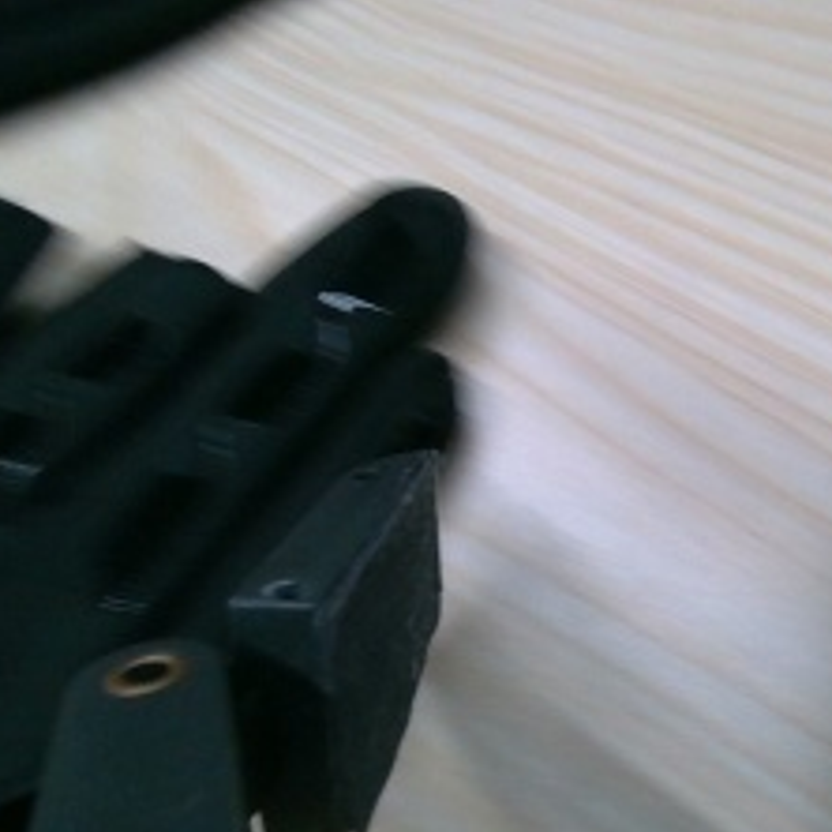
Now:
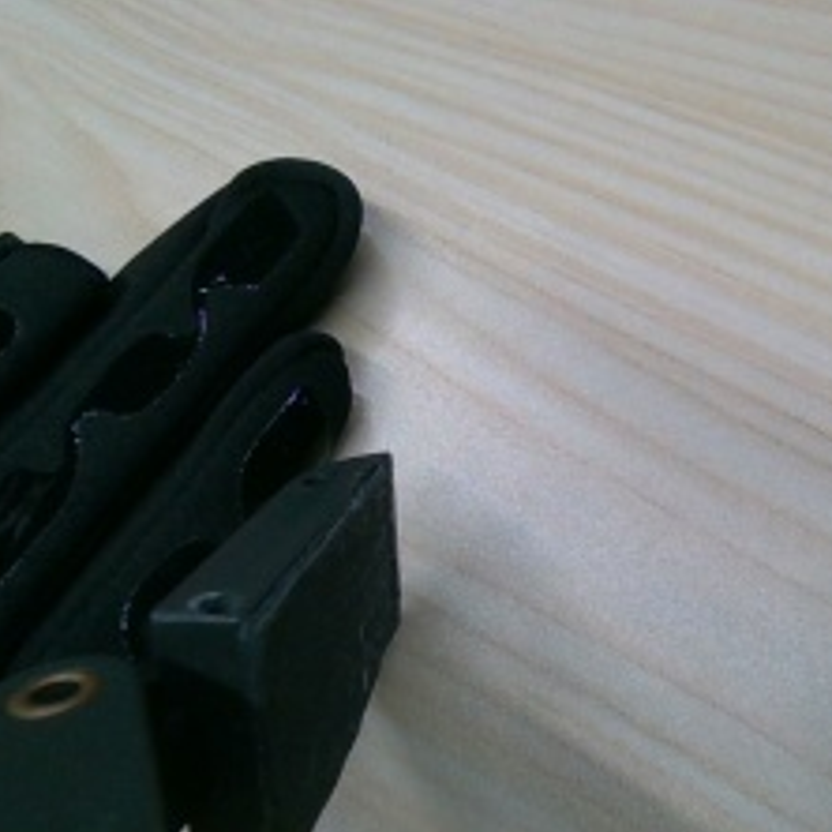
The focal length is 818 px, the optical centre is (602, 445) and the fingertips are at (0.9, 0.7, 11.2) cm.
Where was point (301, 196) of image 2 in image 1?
[422, 222]
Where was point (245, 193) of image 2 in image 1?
[374, 219]
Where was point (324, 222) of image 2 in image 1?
[438, 245]
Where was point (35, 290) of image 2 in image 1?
[170, 300]
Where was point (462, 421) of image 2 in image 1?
[546, 431]
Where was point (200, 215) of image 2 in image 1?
[335, 240]
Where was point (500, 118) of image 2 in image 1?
[606, 151]
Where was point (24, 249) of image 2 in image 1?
[159, 261]
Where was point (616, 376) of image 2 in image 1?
[674, 382]
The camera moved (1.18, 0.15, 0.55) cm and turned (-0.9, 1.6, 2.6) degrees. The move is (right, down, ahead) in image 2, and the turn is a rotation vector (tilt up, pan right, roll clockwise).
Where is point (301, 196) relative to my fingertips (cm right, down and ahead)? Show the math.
In image 1: (422, 222)
Lens distortion: small
Without the rotation = (422, 222) rotated by (0.9, -1.6, -2.6) degrees = (387, 216)
Parallax in x = 387 - 301 = 86 px
Pixels from centre = 387 - 602 = -215 px
Depth = (focal length * move right - pixels from centre * move ahead) / parallax = (818 * 1.18 - (-215) * 0.55) / 86 = (965.24 - (-118.25)) / 86 = 1083.49 / 86 = 12.6 cm
Right of the camera = (x - centre x) * depth / focal length = (301 - 602) * 12.6 / 818 = -4.6 cm
Down from the camera = (y - centre y) * depth / focal length = (196 - 445) * 12.6 / 818 = -3.8 cm
Offset = (right, down, depth) - fingertips = (-4.6, -3.8, 12.6) - (0.9, 0.7, 11.2) = (-5.5, -4.5, 1.4) cm
Between the fingers? no
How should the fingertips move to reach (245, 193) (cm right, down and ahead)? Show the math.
In image 1: (374, 219)
Lens distortion: small
Without the rotation = (374, 219) rotated by (0.9, -1.6, -2.6) degrees = (338, 214)
Parallax in x = 338 - 245 = 93 px
Pixels from centre = 338 - 602 = -264 px
Depth = (focal length * move right - pixels from centre * move ahead) / parallax = (818 * 1.18 - (-264) * 0.55) / 93 = (965.24 - (-145.2)) / 93 = 1110.44 / 93 = 11.9 cm
Right of the camera = (x - centre x) * depth / focal length = (245 - 602) * 11.9 / 818 = -5.2 cm
Down from the camera = (y - centre y) * depth / focal length = (193 - 445) * 11.9 / 818 = -3.7 cm
Offset = (right, down, depth) - fingertips = (-5.2, -3.7, 11.9) - (0.9, 0.7, 11.2) = (-6.1, -4.4, 0.7) cm
Between the fingers? no
